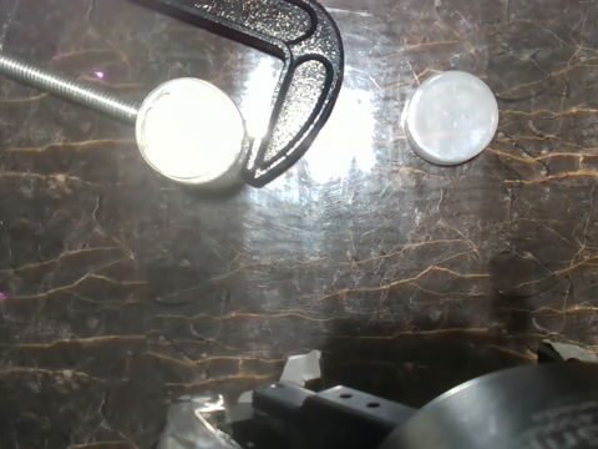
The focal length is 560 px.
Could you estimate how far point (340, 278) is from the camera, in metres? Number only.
0.42
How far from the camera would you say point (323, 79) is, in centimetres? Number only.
40
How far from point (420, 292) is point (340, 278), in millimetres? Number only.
60
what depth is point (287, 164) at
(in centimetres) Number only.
41
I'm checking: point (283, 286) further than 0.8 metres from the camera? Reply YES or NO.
NO
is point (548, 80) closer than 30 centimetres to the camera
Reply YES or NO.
NO
